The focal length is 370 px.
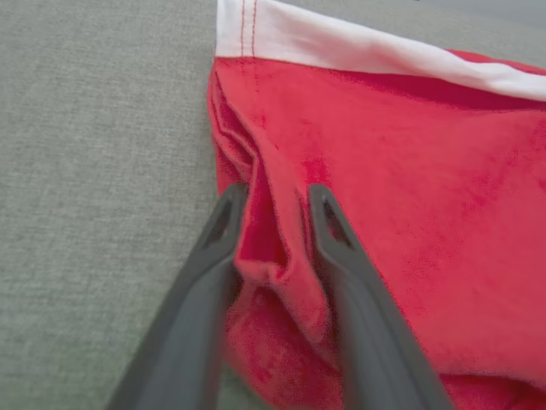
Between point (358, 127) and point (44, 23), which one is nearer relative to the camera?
point (358, 127)

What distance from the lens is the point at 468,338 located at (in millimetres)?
105

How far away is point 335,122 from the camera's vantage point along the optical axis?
15.1 centimetres

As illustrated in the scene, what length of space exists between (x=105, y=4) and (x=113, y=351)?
18.1cm

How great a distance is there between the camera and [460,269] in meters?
0.125

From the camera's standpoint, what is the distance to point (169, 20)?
0.191 metres

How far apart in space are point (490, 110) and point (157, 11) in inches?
7.24

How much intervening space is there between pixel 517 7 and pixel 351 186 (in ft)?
2.232

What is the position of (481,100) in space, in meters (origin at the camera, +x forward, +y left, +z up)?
(0.172, -0.103, 0.051)

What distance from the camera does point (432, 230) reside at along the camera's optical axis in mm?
131

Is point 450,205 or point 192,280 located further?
point 450,205

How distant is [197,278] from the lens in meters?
0.075

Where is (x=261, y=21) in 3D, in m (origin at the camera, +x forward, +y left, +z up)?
(0.157, 0.005, 0.082)

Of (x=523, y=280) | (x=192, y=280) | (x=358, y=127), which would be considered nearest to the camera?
(x=192, y=280)

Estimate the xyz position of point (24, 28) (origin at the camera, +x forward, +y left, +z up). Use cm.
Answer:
(16.9, 11.8, 8.3)

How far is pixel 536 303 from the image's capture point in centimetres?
12.2

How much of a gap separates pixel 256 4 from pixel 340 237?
116 mm

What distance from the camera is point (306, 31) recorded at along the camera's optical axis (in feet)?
0.518

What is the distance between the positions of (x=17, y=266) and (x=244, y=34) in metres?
0.122

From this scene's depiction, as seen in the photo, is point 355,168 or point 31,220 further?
point 355,168

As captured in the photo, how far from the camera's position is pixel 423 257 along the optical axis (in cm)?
12.4

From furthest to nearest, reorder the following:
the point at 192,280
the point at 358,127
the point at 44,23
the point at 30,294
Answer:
the point at 44,23
the point at 358,127
the point at 30,294
the point at 192,280
